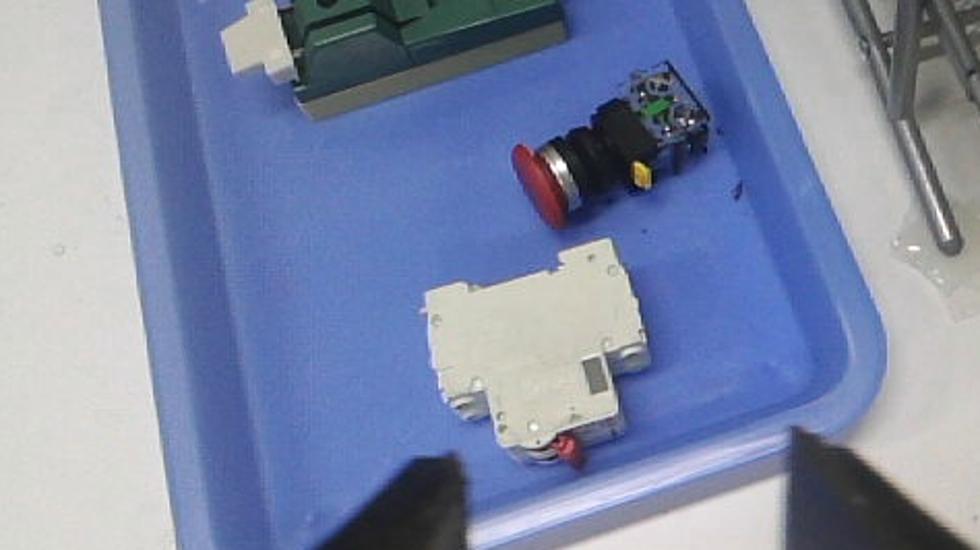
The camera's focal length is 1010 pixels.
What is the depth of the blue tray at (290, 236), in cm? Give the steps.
Real size ≈ 26.1 cm
Edges: (134, 246), (799, 137)
Size in pixels = sqrt((799 - 134)^2 + (246 - 137)^2) = 674 px
Depth = focal length * real size / size in pixels = 1010 * 26.1 / 674 = 39.1 cm
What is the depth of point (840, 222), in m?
0.408
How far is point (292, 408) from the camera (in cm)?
39.6
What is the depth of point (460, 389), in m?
0.356
